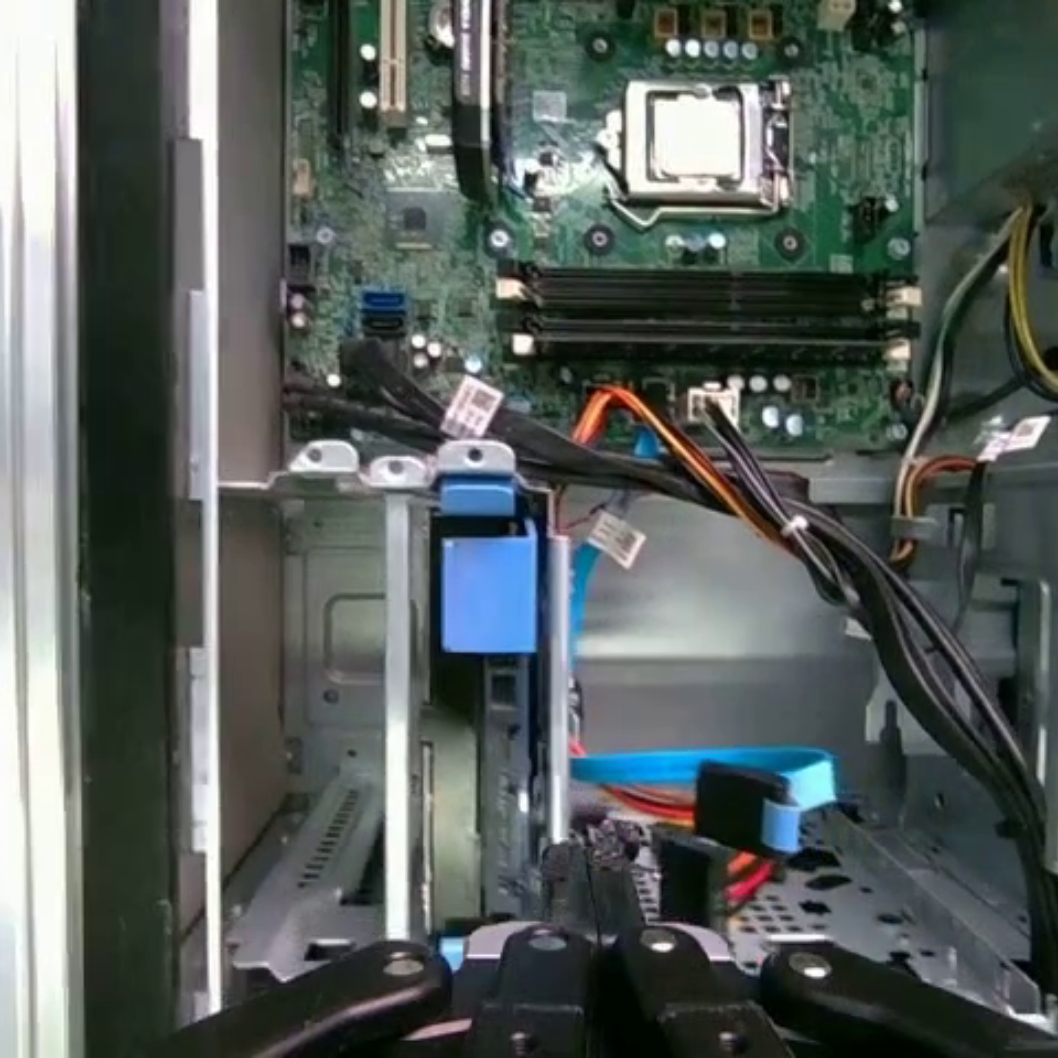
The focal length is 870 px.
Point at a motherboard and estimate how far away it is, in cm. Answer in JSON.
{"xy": [556, 197], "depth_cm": 33.8}
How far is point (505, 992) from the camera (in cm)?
9.8
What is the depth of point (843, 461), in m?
0.354
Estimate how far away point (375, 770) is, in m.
0.353
